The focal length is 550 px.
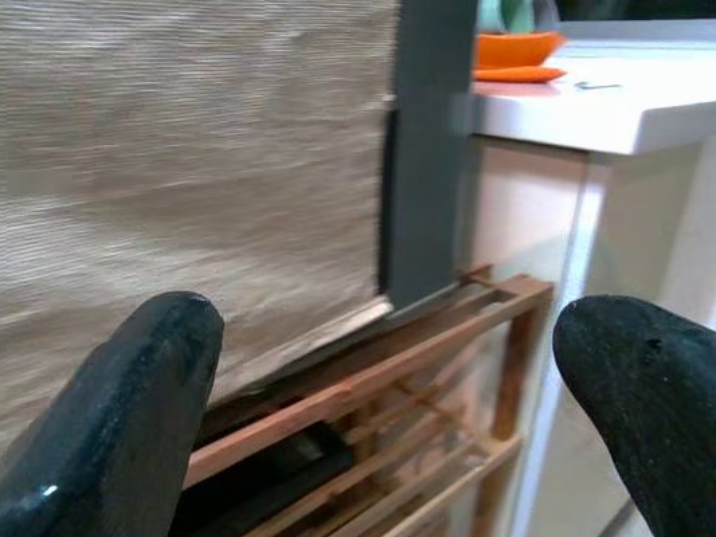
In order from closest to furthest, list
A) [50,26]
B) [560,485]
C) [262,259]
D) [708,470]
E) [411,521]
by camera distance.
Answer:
[708,470]
[50,26]
[262,259]
[411,521]
[560,485]

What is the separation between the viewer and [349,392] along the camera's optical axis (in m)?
0.344

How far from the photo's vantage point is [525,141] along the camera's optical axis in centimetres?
49.0

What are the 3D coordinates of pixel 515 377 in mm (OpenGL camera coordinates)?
(156, -109, -537)

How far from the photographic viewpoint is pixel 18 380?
213 millimetres

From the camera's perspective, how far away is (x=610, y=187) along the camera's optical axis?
1.481 feet

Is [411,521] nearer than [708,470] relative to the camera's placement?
No

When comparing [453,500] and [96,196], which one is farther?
[453,500]

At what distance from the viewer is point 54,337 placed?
8.56 inches

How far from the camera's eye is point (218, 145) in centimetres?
24.4

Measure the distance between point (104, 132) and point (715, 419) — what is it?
0.712 feet

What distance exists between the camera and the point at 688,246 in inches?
25.18

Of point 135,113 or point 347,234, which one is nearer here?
point 135,113

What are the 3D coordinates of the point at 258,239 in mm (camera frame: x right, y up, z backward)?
(-52, 15, -276)

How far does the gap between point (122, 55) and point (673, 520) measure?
8.77 inches

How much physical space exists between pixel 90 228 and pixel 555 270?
0.406 metres

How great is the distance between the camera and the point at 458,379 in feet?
1.970

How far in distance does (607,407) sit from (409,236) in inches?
11.21

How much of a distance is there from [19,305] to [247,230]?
0.345 feet

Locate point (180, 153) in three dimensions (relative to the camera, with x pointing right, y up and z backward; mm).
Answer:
(-78, 50, -234)

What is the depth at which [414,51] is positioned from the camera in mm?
317

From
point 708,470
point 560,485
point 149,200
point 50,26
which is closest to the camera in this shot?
point 708,470

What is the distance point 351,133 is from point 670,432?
0.251m
